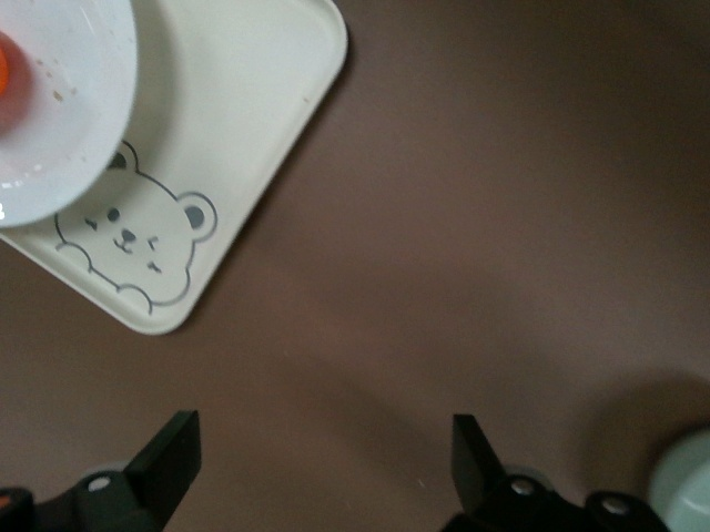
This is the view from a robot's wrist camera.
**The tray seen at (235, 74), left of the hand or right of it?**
left

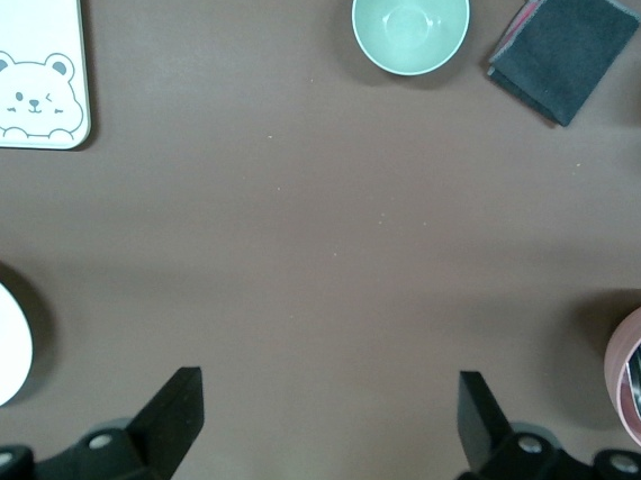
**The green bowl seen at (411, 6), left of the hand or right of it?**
right

